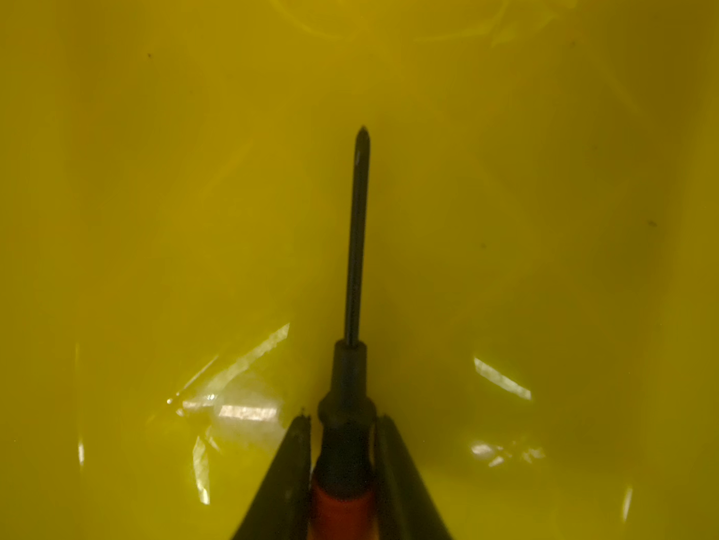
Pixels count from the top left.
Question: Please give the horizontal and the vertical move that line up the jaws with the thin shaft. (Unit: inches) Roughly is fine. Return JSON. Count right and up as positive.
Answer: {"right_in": 0, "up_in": 2}

